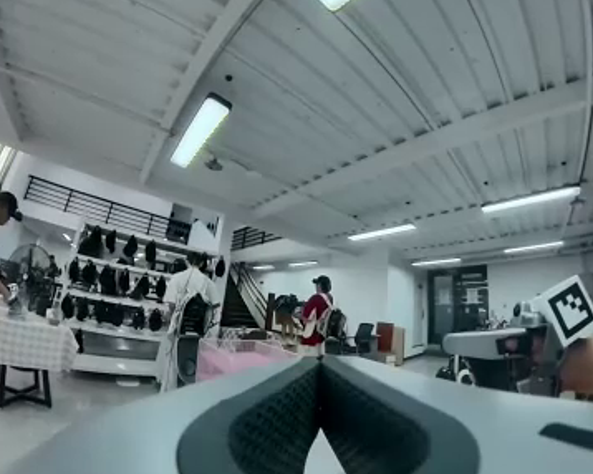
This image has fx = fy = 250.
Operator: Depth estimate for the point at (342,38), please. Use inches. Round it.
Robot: 56
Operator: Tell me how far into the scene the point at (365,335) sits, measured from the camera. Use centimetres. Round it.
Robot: 500
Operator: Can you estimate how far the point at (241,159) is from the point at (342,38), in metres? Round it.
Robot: 1.94
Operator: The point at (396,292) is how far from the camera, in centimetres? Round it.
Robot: 504
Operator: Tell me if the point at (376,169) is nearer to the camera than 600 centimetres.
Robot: yes
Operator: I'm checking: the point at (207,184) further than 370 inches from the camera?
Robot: no
